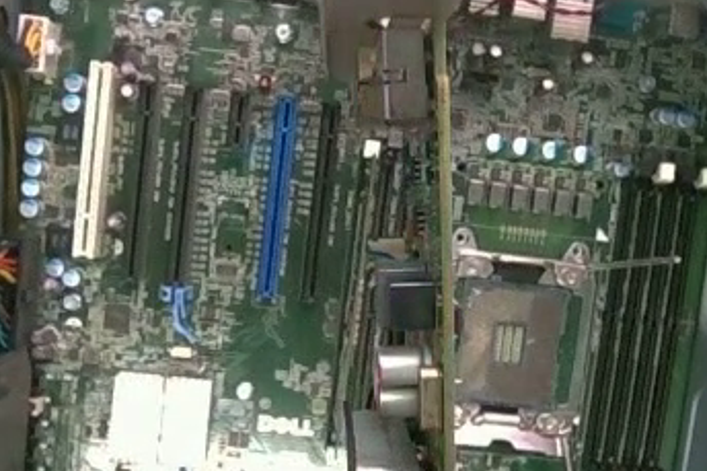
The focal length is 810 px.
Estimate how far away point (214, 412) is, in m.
0.374
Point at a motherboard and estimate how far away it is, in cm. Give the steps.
Position in the image: (210, 192)
Edge pixels: (27, 285), (694, 312)
Span in pixels = sqrt((694 - 27)^2 + (312 - 285)^2) = 668 px
Physical span: about 30.9 cm
Depth = focal length * physical span / span in pixels = 810 * 30.9 / 668 = 37.5 cm
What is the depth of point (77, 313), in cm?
36.7
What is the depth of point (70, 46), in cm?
35.7
